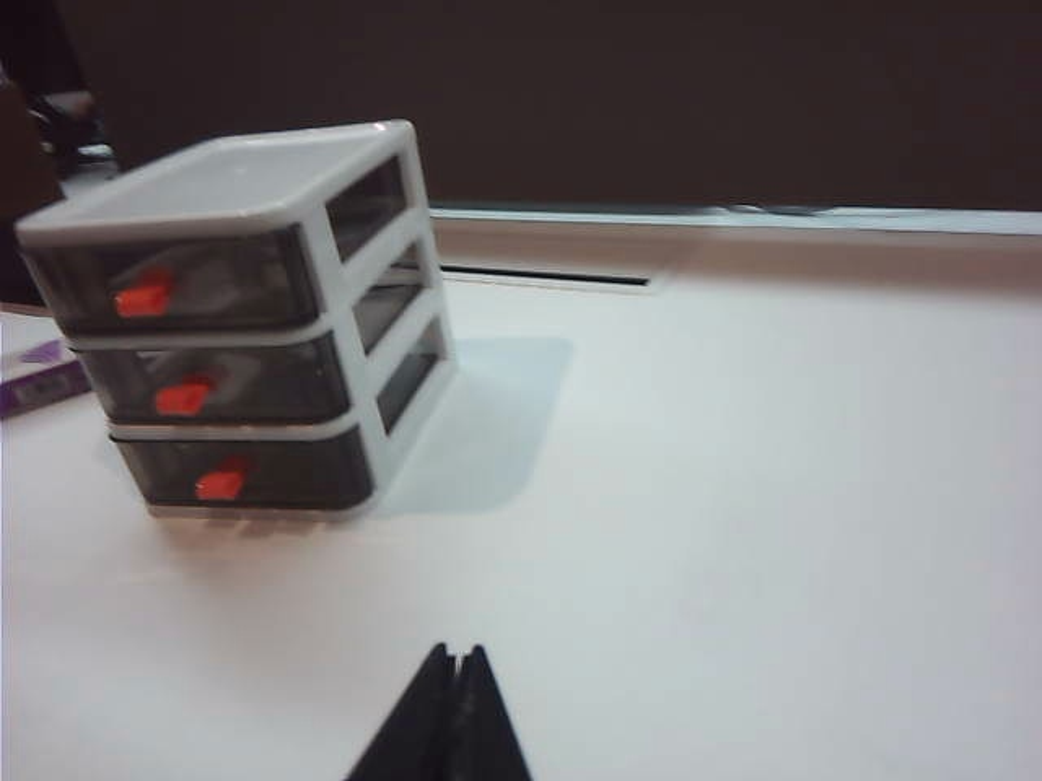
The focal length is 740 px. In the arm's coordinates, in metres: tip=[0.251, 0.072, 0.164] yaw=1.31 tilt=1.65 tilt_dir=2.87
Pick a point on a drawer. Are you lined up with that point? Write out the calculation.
Drawer: pixel (227, 324)
Spot straight below the gripper: below the image
Error right in the image ≈ -0.126 m
Error up in the image ≈ 0.220 m
Image right, in the arm's axes = (cos(yaw), sin(yaw)) = (cos(1.31), sin(1.31)) = (0.258, 0.966)
Image up, in the arm's axes = (-sin(yaw), cos(yaw)) = (-0.966, 0.258)
Move = error right × image right + error up × image up = -0.126 × (0.258, 0.966) + 0.220 × (-0.966, 0.258) = (-0.245, -0.065) m
Goal = tip + move = (0.251, 0.072) + (-0.245, -0.065) = (0.006, 0.007) m
Distance to move = √((-0.245)² + (-0.065)²) = 0.253 m
Lined up (within 0.02 m)? 0.253 ≥ 0.02, so no
